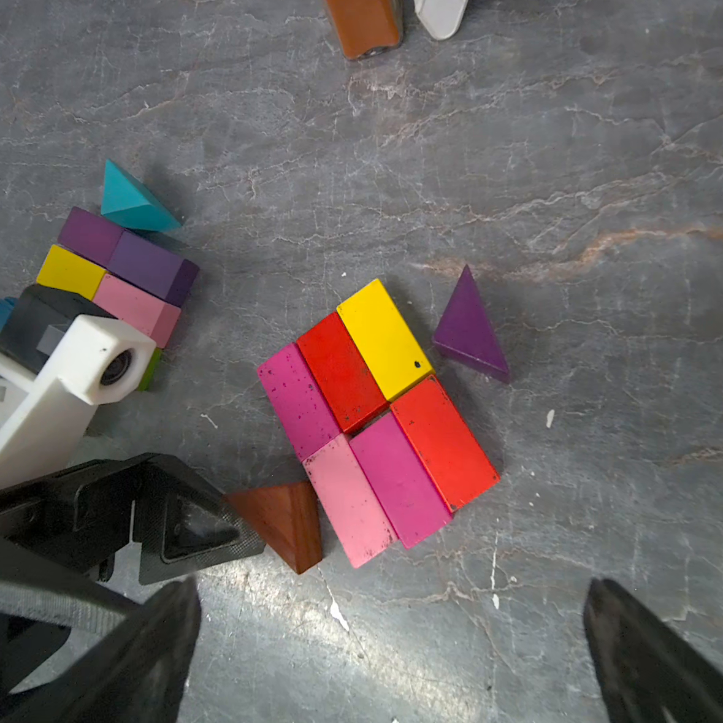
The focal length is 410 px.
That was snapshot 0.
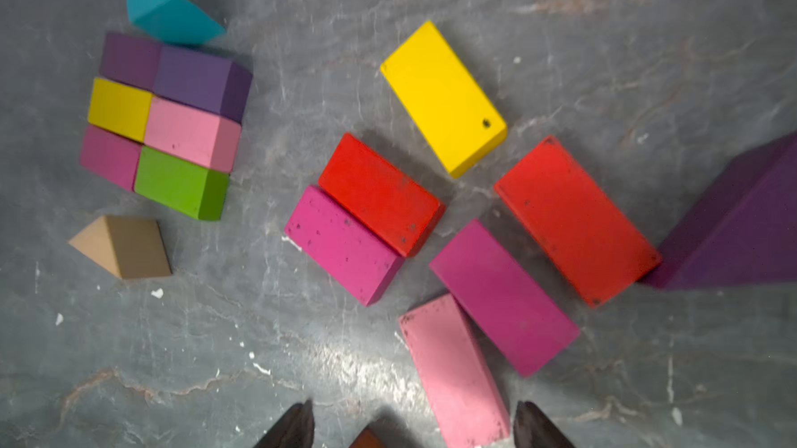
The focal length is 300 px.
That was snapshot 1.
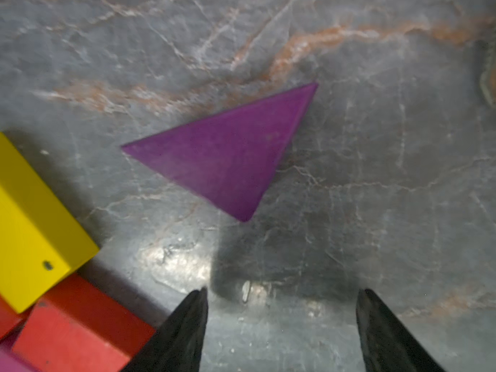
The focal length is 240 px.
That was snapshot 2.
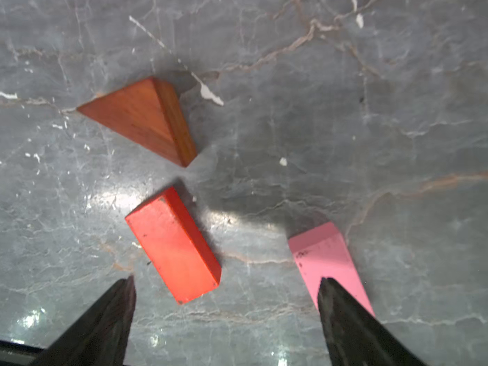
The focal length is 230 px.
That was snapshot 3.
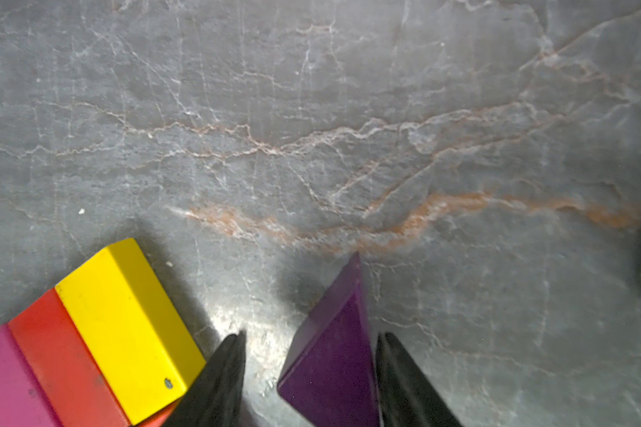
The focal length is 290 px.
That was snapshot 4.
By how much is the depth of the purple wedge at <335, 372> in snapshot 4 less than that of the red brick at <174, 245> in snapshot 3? 5.2 centimeters.
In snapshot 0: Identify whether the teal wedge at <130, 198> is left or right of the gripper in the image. Left.
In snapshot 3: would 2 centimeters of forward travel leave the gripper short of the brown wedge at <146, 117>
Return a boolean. True
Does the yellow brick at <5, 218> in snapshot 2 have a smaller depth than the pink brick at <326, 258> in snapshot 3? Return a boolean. True
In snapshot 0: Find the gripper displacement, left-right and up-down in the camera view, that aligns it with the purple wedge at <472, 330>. 3.8 centimeters to the right, 1.2 centimeters up.
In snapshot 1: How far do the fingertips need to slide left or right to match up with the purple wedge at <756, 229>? 10.3 centimeters to the right.
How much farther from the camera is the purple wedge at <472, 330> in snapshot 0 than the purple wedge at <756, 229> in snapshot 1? 11.2 centimeters.
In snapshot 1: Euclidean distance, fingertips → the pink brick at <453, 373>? 4.2 centimeters.
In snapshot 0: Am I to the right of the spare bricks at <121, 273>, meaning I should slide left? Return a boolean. True
